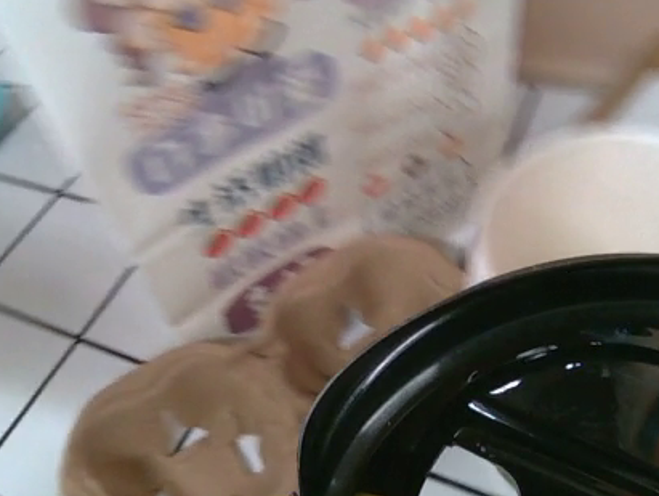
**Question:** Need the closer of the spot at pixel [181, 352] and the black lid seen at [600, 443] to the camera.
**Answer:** The black lid seen at [600, 443]

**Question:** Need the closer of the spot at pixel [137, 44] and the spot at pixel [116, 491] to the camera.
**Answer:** The spot at pixel [137, 44]

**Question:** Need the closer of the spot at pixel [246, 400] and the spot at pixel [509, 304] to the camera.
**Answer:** The spot at pixel [509, 304]

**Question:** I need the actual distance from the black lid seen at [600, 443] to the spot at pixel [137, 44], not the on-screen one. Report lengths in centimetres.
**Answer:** About 18.0 cm

